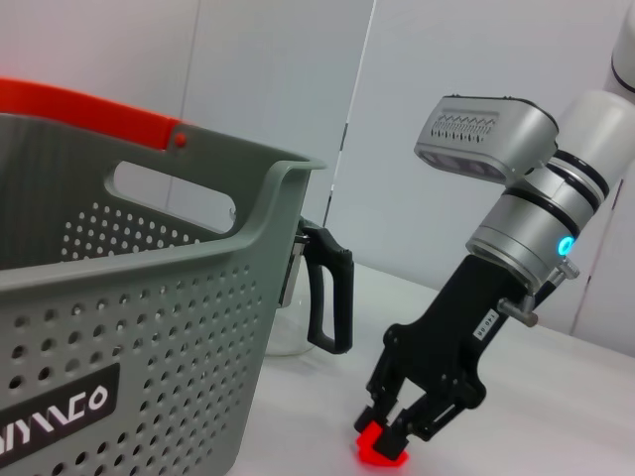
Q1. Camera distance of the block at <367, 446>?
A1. It's roughly 41.1 cm from the lens.

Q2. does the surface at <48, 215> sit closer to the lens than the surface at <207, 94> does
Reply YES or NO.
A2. YES

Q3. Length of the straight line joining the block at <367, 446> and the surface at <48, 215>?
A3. Roughly 28.0 cm.

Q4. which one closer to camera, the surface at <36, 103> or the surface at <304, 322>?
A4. That's the surface at <36, 103>.

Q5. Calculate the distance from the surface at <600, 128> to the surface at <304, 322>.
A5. Estimated: 31.8 cm.

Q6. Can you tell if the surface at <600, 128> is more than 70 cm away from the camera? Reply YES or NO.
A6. NO

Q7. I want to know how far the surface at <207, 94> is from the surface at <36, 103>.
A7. Just about 21.6 cm.

